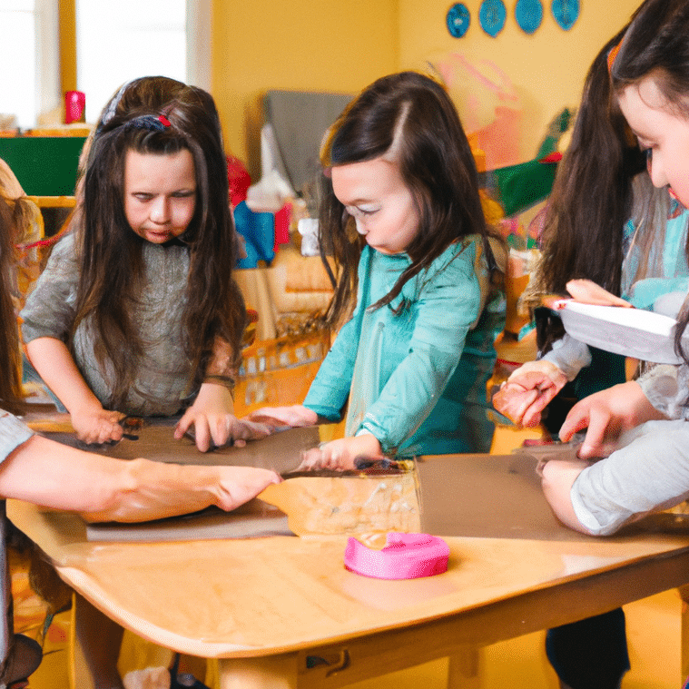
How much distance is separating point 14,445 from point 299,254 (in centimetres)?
274

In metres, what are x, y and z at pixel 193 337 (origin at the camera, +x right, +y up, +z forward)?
(-0.21, 0.01, 1.37)

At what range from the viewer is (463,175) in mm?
1180

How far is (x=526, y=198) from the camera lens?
2.55 metres

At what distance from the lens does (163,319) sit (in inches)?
53.5

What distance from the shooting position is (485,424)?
4.24 feet

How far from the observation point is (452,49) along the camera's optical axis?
446 centimetres

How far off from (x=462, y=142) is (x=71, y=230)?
530 millimetres

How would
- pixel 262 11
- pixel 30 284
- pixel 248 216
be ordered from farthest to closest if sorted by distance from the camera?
1. pixel 262 11
2. pixel 248 216
3. pixel 30 284

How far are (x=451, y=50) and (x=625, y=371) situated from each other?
3.47 meters

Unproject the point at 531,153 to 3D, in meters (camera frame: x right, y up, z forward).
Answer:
(0.71, 0.73, 3.80)

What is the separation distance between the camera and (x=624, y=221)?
1.17 meters

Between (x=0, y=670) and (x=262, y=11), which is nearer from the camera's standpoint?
(x=0, y=670)

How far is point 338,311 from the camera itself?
1364 millimetres

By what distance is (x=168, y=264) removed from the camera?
1350mm

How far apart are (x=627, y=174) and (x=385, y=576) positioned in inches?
24.8

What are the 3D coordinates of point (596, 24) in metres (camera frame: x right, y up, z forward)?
(0.95, 1.20, 3.76)

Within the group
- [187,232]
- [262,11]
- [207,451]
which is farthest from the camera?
[262,11]

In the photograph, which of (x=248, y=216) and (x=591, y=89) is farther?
(x=248, y=216)

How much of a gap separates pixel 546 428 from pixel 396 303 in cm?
24

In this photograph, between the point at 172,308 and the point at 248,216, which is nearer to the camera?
the point at 172,308

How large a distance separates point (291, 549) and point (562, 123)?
10.2 feet

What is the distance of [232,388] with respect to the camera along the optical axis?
1.39m
